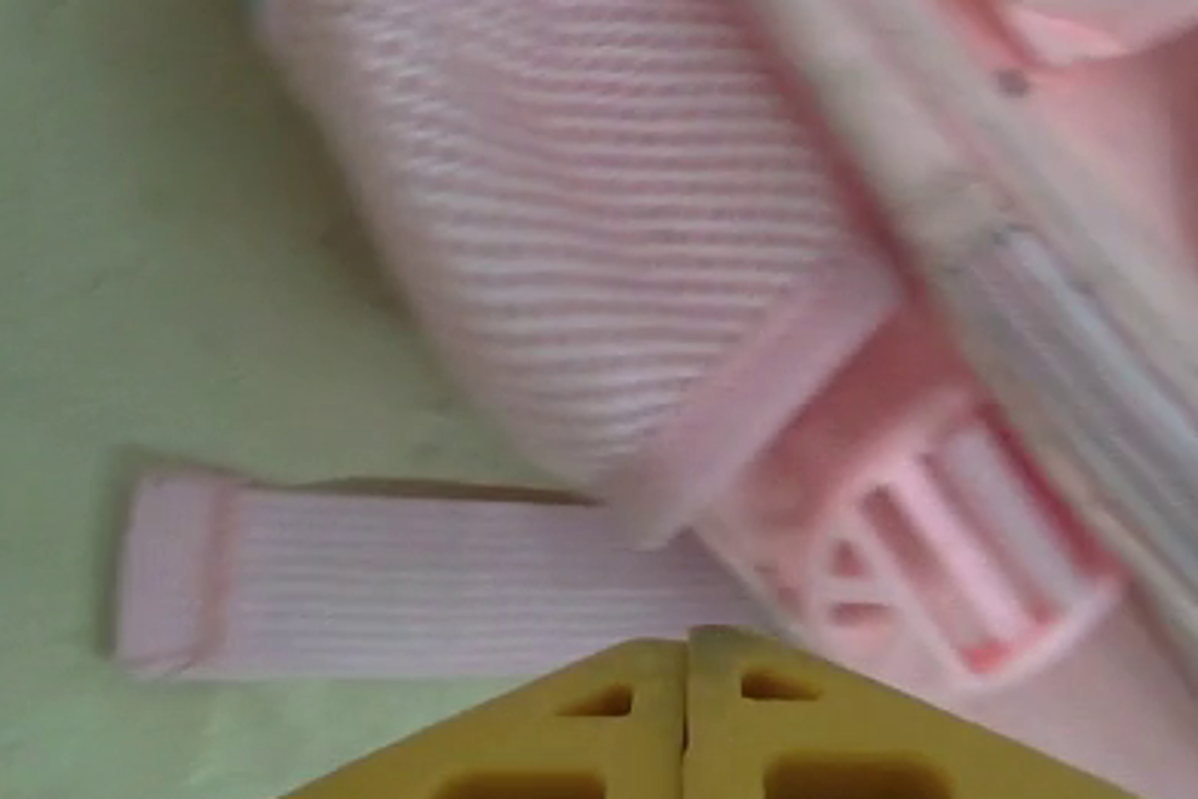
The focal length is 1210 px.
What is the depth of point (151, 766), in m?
0.15
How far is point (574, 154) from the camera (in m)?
0.13
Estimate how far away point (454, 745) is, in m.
0.07
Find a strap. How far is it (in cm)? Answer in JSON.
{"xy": [255, 580], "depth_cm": 16.5}
